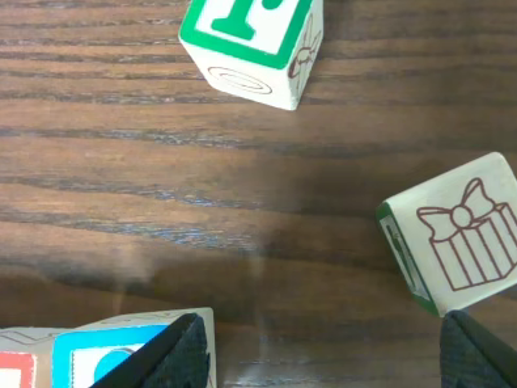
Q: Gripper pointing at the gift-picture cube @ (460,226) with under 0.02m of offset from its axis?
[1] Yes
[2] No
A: 2
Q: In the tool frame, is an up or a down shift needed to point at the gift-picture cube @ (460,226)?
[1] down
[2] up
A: 2
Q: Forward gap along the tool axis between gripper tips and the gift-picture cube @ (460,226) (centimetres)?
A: 1.4cm
